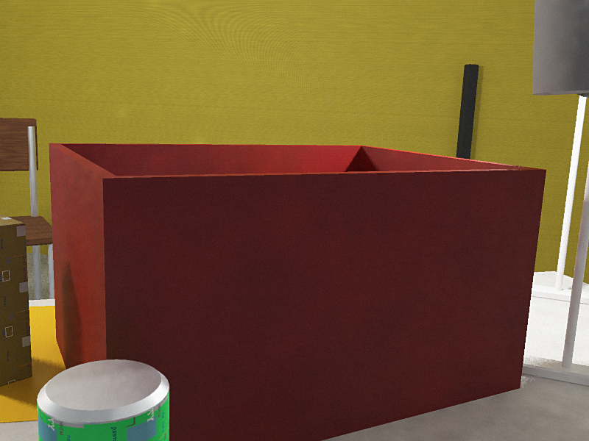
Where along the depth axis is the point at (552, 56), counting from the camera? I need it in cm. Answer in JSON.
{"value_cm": 61.9}
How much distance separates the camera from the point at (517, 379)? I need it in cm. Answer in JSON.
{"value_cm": 58.9}
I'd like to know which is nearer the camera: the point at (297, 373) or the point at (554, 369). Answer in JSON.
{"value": "point at (297, 373)"}
